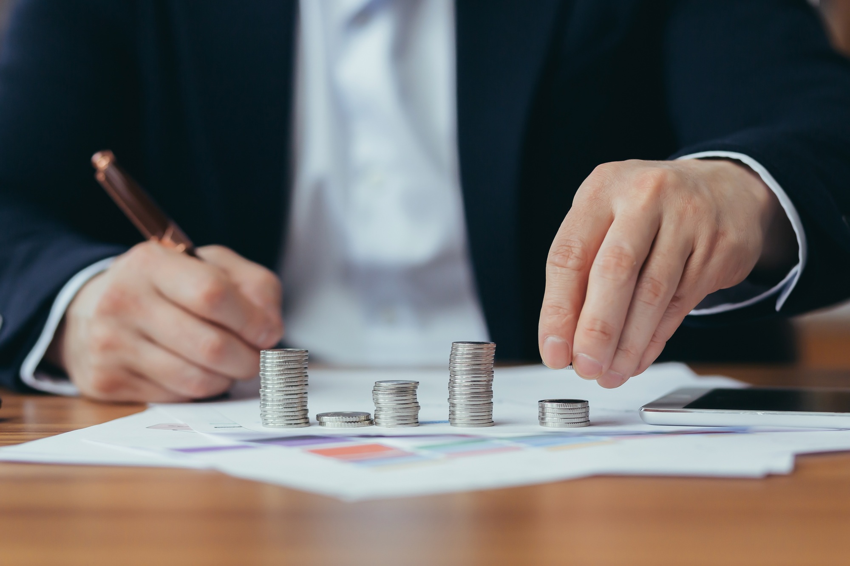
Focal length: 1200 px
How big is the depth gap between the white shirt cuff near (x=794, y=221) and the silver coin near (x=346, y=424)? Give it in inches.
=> 3
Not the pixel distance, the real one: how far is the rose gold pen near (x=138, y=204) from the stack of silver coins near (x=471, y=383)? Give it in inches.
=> 9
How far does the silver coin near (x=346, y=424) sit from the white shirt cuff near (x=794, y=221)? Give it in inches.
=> 9
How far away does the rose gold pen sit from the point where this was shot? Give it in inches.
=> 24
